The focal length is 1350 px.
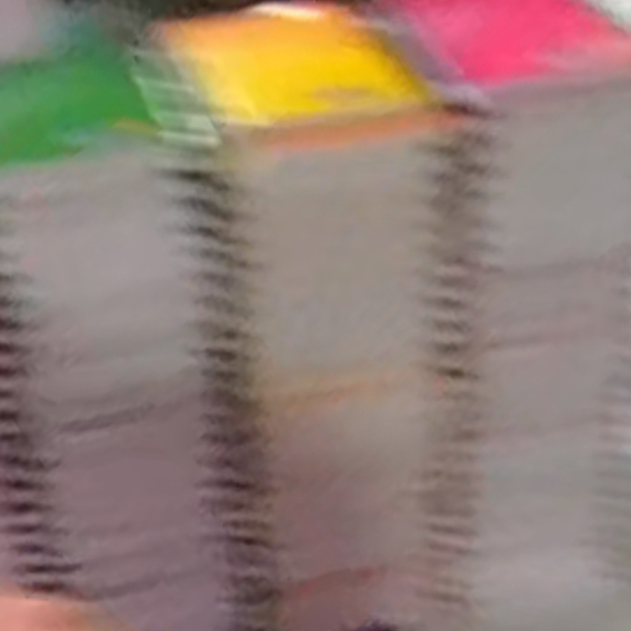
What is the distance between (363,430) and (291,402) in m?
0.04

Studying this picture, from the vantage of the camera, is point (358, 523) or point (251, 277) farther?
point (358, 523)

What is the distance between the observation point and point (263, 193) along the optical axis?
526 mm

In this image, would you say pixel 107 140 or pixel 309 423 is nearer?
pixel 107 140

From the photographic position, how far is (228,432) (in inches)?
22.75

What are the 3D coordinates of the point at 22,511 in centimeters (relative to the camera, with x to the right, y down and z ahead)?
(-12.7, 8.5, 57.5)

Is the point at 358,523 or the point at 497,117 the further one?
the point at 358,523

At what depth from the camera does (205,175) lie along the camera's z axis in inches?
20.45

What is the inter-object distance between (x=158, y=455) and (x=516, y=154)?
7.67 inches

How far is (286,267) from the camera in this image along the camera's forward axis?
1.793 ft

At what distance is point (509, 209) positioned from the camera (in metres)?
0.56

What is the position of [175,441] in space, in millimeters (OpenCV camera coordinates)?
(-61, 55, 577)

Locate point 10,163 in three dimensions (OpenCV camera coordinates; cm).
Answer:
(-11.5, -5.7, 50.7)

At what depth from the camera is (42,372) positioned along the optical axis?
1.792ft

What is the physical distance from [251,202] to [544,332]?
0.15m

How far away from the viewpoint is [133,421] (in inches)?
22.31

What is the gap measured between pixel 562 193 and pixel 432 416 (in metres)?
0.11

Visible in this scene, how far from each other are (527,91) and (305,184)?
0.299 ft

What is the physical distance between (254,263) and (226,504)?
120 mm

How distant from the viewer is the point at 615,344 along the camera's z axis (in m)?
0.61

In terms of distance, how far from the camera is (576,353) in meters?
0.61
